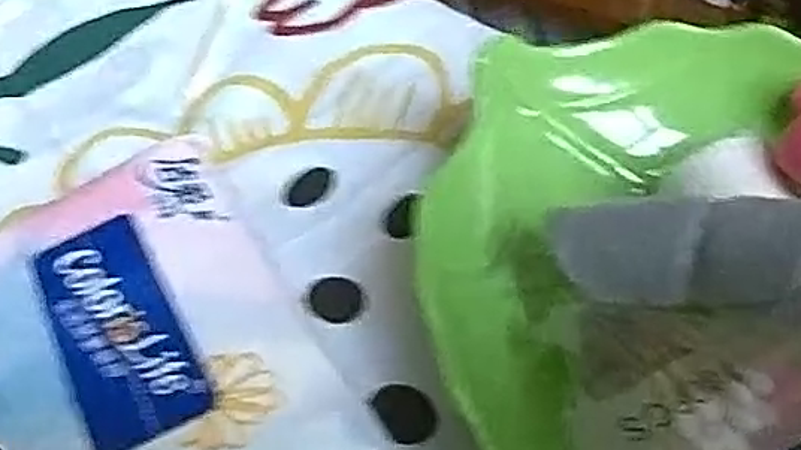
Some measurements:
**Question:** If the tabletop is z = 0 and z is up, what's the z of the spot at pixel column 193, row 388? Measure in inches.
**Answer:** 2.0

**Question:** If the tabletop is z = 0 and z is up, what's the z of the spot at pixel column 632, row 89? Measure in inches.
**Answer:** 1.4

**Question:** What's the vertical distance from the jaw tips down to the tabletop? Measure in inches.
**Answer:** 3.9

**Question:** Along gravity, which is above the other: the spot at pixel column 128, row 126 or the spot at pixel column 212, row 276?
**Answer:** spot at pixel column 212, row 276

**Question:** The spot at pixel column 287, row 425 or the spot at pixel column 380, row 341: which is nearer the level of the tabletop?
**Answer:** spot at pixel column 380, row 341

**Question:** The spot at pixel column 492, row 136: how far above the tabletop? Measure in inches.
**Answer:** 1.5

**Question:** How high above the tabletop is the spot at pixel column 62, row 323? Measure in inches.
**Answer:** 2.0

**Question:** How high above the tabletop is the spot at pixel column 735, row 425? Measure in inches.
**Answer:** 1.8

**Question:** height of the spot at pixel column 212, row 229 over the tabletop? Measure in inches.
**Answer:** 1.9

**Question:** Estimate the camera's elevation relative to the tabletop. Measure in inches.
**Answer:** 8.4

